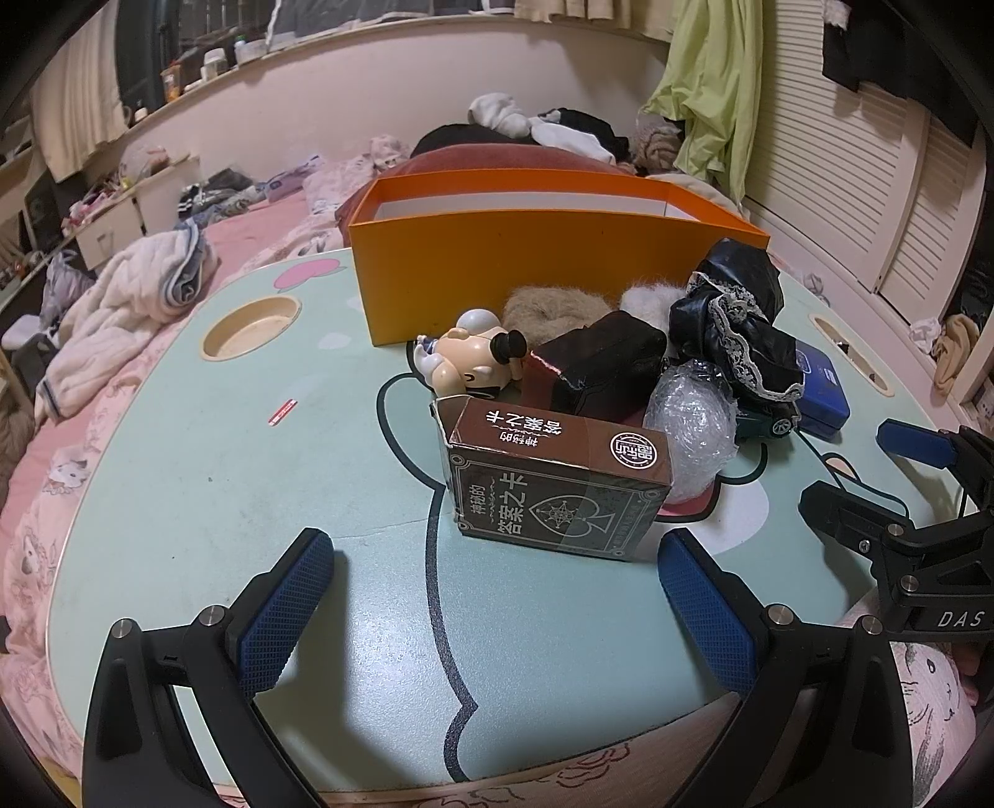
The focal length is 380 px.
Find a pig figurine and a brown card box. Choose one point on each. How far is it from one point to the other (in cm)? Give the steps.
Pig figurine: at (467, 360), depth ≈ 14.2 cm
Brown card box: at (553, 485), depth ≈ 9.3 cm
Difference across the image ≈ 4.6 cm
Depth difference = 14.2 − 9.3 = 4.9 cm
Straight-line distance = √(difference across the image² + depth difference²) = √(4.6² + 4.9²) = 6.7 cm
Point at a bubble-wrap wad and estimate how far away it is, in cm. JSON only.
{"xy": [689, 428], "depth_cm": 10.9}
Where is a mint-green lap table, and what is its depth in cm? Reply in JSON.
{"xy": [186, 485], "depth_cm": 12.8}
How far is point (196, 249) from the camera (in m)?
0.59
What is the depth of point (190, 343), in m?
0.21
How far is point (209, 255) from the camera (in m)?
0.65
